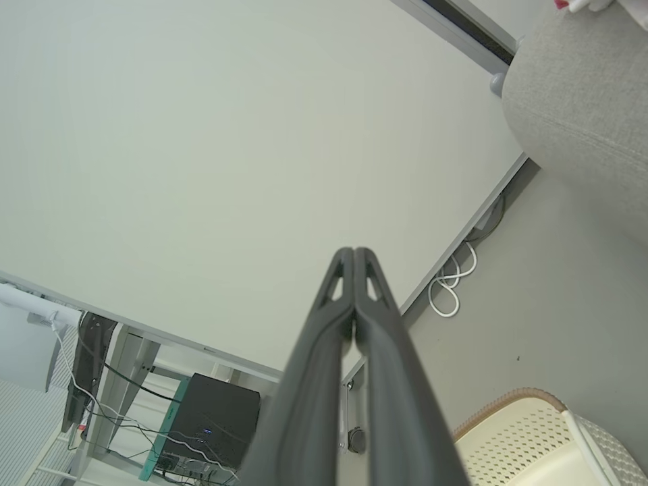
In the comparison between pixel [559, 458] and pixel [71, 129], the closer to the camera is pixel [559, 458].
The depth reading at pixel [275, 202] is 770 mm.
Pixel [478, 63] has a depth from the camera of 621 mm.
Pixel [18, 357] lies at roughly 1149 mm from the camera.
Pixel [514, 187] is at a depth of 801 mm.
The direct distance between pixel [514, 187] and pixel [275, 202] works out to 601 mm.
